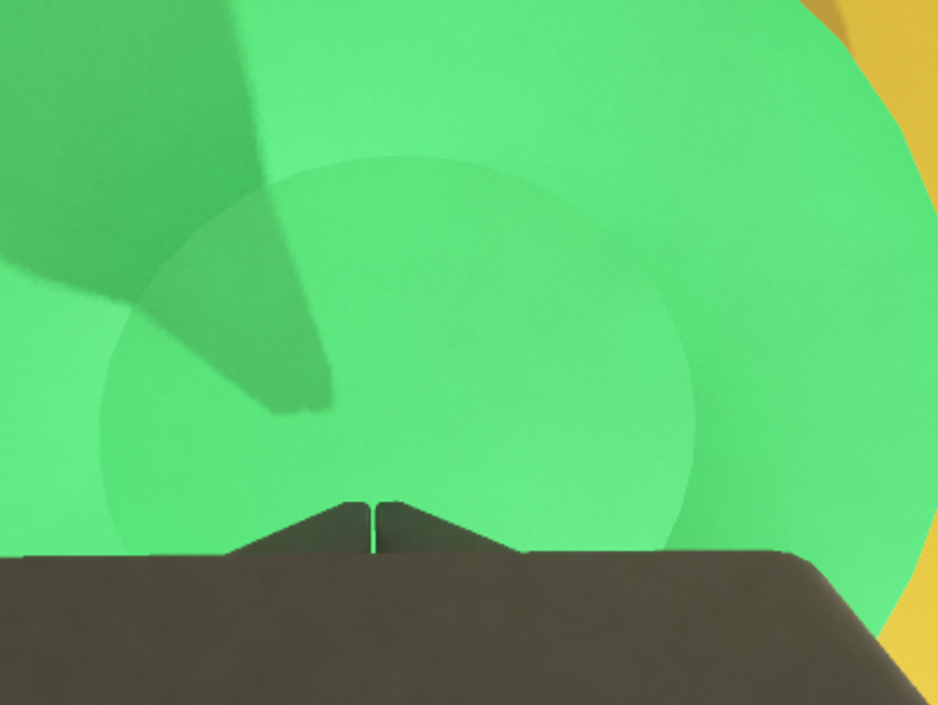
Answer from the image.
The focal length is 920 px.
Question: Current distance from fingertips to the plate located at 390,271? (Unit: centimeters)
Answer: My estimate: 4.0 cm.

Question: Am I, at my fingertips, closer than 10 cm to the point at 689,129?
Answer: yes

